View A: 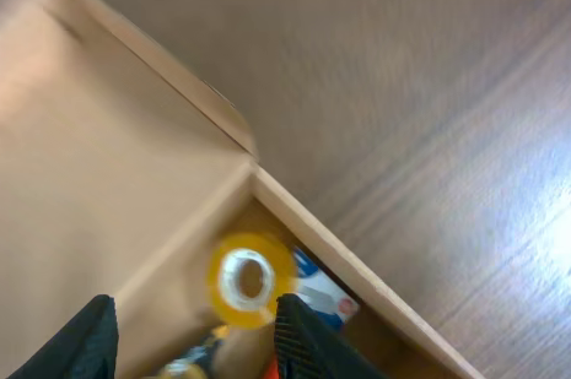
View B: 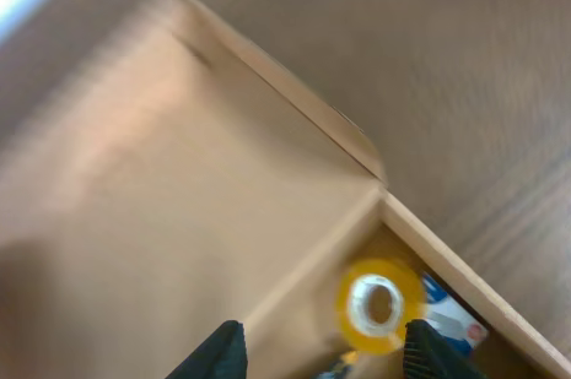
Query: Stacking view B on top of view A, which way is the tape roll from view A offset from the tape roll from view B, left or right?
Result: left
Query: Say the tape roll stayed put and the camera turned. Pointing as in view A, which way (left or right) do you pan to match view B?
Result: left
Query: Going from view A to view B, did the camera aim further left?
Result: yes
